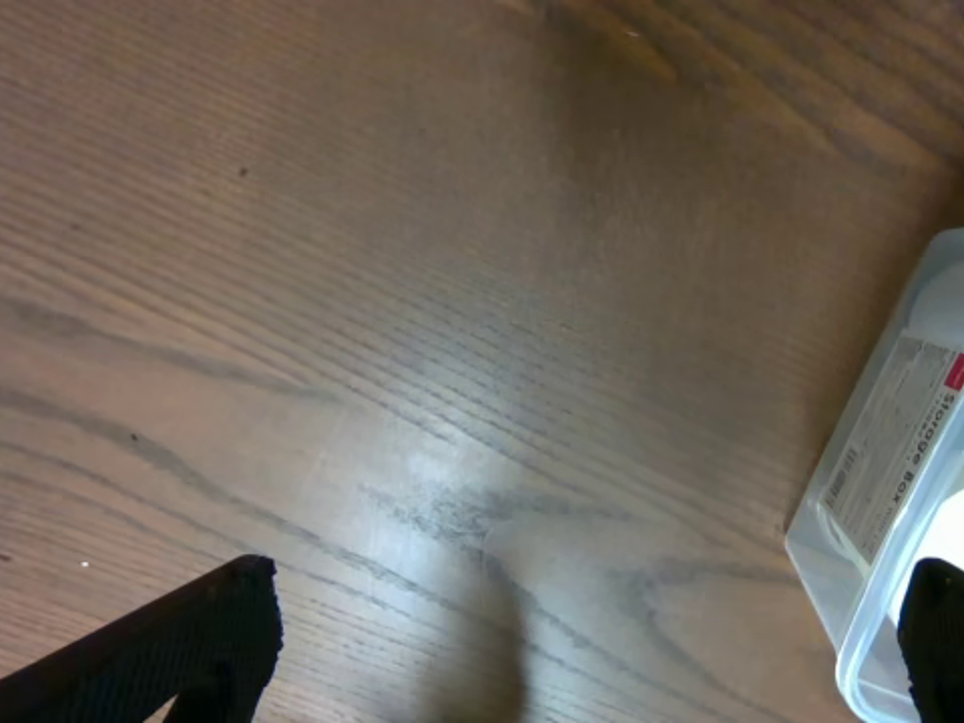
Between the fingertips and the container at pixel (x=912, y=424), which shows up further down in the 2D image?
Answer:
the fingertips
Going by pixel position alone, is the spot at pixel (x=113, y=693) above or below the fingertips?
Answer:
below
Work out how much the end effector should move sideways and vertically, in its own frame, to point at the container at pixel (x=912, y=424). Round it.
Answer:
12 centimeters right; 5 centimeters down
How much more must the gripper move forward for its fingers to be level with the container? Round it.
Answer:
12 centimeters
